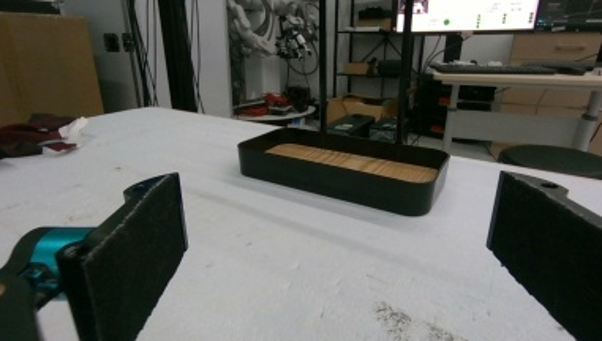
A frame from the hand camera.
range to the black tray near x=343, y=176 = 29.3 centimetres
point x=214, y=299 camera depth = 18.9 centimetres
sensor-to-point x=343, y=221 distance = 26.8 centimetres
